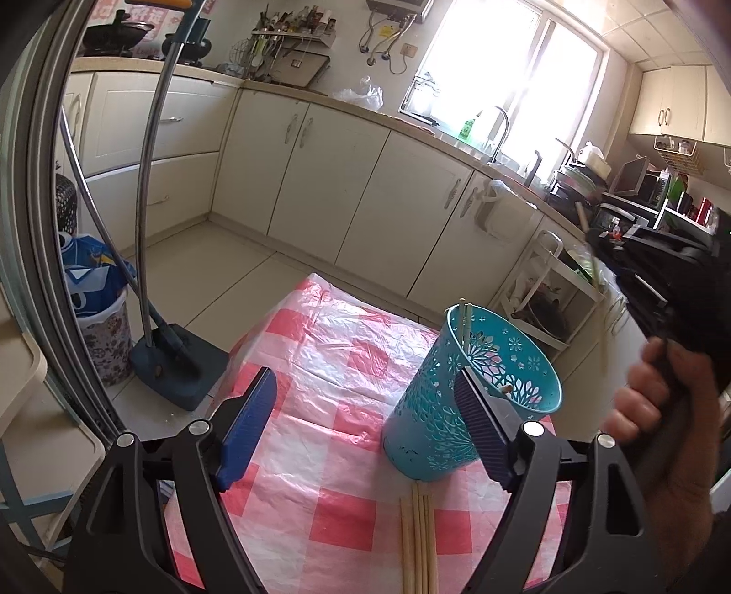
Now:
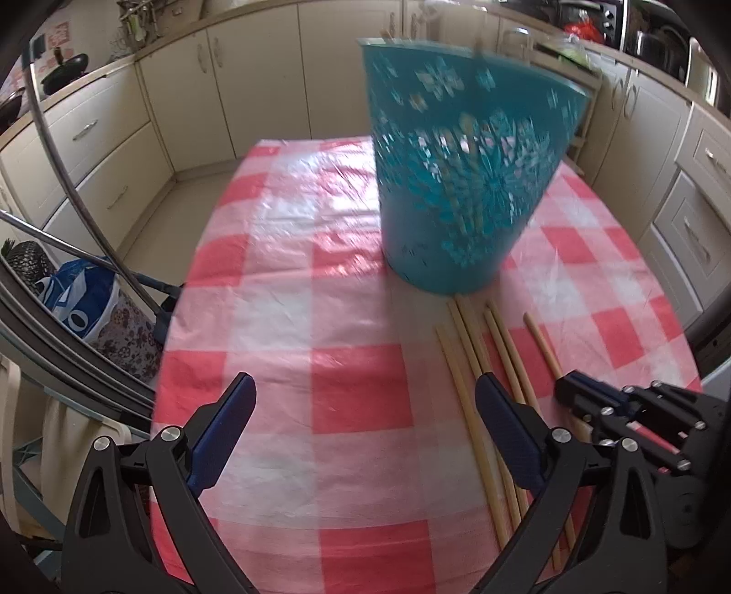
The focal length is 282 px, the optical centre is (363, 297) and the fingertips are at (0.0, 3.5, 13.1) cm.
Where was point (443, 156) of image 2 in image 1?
[455, 424]
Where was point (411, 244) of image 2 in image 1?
[409, 448]
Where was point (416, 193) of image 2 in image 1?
[429, 430]
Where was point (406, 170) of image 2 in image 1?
[431, 418]
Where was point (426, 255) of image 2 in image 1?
[414, 457]
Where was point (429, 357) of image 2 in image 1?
[391, 514]
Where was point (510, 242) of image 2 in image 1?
[468, 463]
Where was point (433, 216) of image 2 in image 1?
[432, 444]
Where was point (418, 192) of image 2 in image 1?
[431, 430]
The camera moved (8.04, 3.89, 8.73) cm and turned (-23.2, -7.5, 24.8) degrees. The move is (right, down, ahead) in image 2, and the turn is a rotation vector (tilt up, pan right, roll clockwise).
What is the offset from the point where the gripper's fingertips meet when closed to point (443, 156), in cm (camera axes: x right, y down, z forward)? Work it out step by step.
Match in image 1: (455, 424)
Lens distortion: too large to triangulate
Depth by eye ≈ 11.4 cm
Right of the camera ≈ 3.7 cm
Down from the camera ≈ -6.4 cm
Offset = (right, down, depth) - fingertips = (3.7, -6.4, 11.4) - (0.0, 3.5, 13.1) = (3.7, -9.9, -1.7) cm
Would the fingertips close on that exact spot? no
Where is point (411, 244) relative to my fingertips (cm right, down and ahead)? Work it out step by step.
Match in image 1: (409, 448)
Lens distortion: too large to triangulate
Depth by eye ≈ 17.5 cm
Right of the camera ≈ 3.1 cm
Down from the camera ≈ -3.4 cm
Offset = (right, down, depth) - fingertips = (3.1, -3.4, 17.5) - (0.0, 3.5, 13.1) = (3.1, -6.9, 4.4) cm
Would the fingertips close on that exact spot? no
